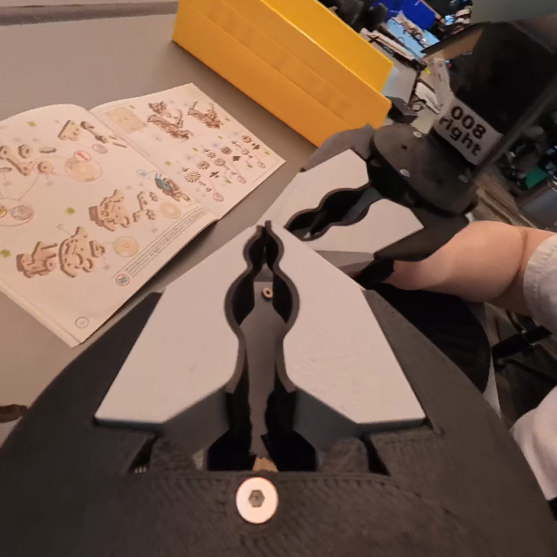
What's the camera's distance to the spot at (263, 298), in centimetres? Approximately 27.2cm
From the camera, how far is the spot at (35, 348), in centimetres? Approximately 17.3cm
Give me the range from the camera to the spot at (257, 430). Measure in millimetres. Approximately 214mm
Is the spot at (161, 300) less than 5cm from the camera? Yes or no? No
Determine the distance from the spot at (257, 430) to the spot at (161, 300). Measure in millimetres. Approximately 149mm
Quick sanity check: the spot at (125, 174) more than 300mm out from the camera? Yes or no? No
